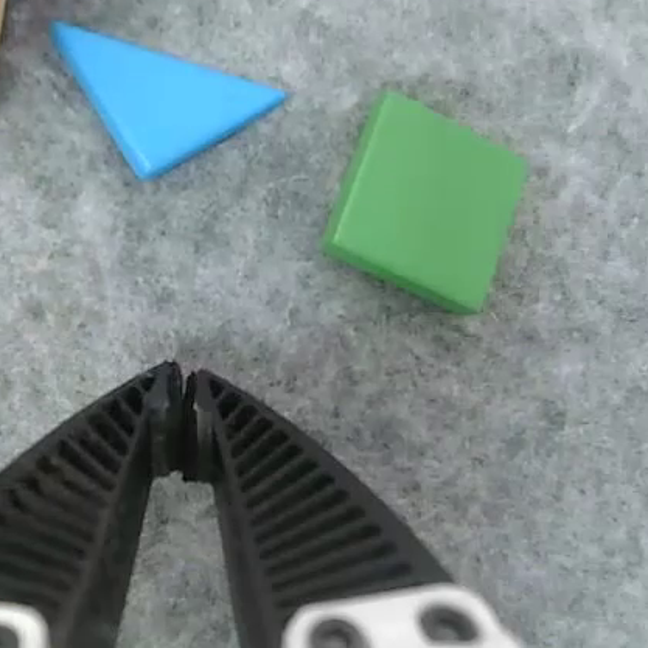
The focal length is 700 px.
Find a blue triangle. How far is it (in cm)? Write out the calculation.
Pixel: (160, 101)
Edges: (134, 171), (170, 55)
Apparent size = sqrt((170 - 134)^2 + (171 - 55)^2) = 121 px
Actual size: about 2.4 cm
Depth = focal length * actual size / apparent size = 700 * 2.4 / 121 = 13.9 cm
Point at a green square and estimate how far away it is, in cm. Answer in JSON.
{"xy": [428, 201], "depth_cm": 14.3}
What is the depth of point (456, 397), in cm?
14.9
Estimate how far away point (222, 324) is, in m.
0.14
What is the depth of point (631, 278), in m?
0.16
